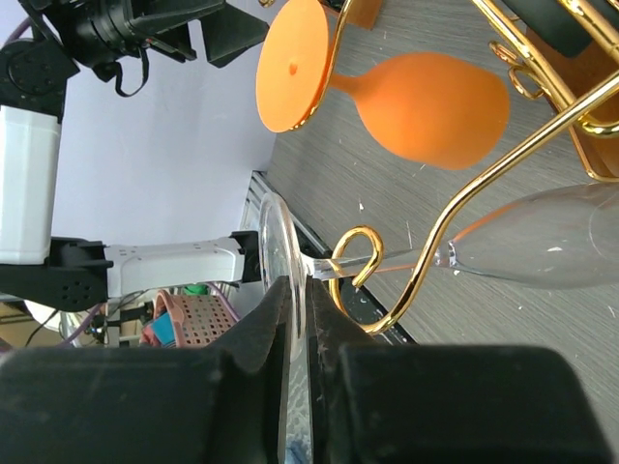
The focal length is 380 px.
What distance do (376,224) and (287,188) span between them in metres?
0.273

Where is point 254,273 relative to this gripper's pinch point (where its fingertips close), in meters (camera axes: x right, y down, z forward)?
(-0.077, 0.041, 0.458)

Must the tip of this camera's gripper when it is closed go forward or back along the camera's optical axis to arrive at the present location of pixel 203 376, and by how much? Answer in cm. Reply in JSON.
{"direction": "back", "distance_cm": 11.3}

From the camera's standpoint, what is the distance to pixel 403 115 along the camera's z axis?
23.8 centimetres

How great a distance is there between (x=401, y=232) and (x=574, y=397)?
49.7 cm

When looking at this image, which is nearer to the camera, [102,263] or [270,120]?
[270,120]

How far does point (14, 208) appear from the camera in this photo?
0.407 m

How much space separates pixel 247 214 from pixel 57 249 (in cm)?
50.0

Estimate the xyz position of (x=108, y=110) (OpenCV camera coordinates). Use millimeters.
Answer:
(-367, -236, 706)

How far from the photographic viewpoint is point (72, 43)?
1.256 feet

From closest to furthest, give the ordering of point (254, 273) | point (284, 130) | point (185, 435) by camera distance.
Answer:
point (185, 435), point (284, 130), point (254, 273)

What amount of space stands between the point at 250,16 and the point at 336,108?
0.283 metres

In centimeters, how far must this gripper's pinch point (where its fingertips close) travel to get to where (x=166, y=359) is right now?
11.6

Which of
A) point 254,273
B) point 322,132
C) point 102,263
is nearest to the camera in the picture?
point 102,263

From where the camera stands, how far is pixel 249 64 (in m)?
0.775

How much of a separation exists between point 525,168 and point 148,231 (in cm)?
77.2

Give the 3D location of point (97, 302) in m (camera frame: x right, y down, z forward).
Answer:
(-0.266, 0.084, 0.484)

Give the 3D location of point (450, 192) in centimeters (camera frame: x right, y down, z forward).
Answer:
(17.3, -5.2, 44.9)

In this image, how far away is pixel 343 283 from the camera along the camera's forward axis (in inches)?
24.59

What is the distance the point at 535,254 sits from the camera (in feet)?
0.581

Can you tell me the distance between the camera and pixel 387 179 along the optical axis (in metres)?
0.536

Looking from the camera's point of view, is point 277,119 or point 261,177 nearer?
point 277,119

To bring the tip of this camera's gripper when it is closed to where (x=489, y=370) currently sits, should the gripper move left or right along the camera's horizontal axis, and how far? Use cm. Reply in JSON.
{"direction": "right", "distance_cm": 1.9}

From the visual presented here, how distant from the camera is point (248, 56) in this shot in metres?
0.766

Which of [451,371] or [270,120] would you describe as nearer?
[451,371]

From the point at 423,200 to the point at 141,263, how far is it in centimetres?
38.2

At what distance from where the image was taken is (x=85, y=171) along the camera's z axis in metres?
0.747
